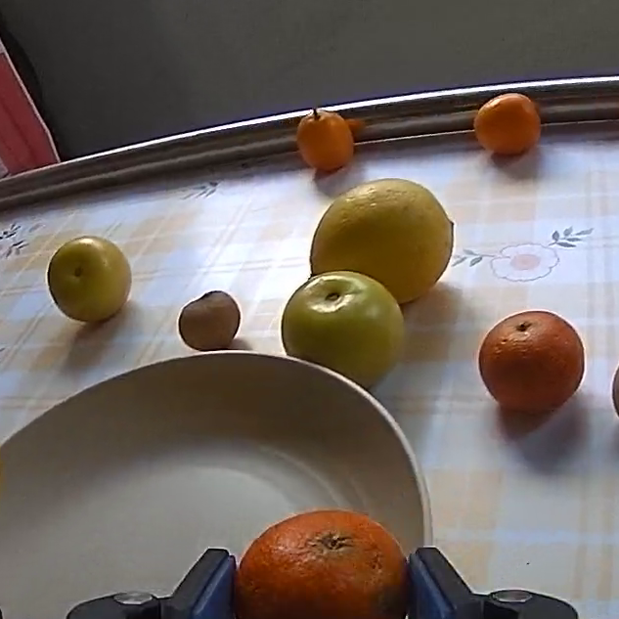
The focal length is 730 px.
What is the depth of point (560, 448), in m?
0.234
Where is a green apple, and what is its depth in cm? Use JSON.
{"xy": [340, 320], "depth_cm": 26.1}
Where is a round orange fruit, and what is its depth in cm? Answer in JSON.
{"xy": [324, 580], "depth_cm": 11.3}
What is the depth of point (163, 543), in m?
0.249
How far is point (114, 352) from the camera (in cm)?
35.6
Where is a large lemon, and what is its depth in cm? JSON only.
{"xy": [389, 232], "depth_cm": 28.4}
